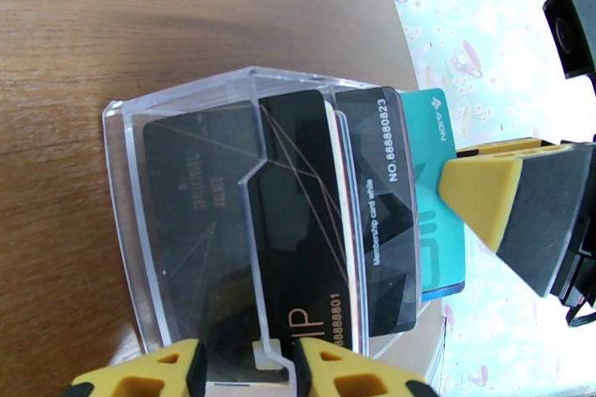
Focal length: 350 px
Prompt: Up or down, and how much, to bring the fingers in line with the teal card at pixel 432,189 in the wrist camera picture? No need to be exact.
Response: 2 centimetres up

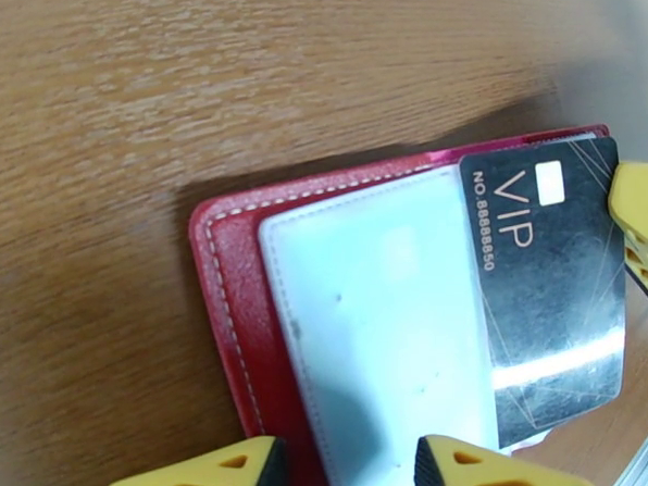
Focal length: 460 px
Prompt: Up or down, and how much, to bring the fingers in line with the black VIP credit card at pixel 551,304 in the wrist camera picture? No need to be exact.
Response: 1 centimetre up

